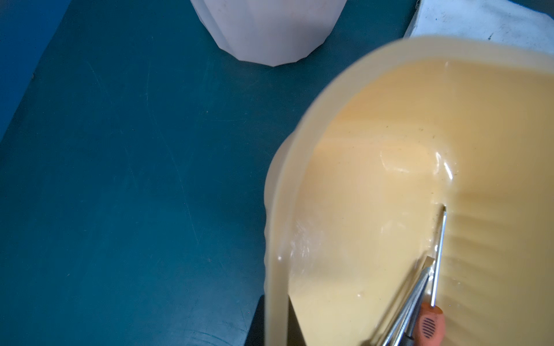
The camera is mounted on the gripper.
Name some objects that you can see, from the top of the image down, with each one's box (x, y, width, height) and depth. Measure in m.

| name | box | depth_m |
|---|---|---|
| white plastic container | [191, 0, 155, 66] | 0.149 |
| orange handle screwdriver | [413, 206, 34, 140] | 0.139 |

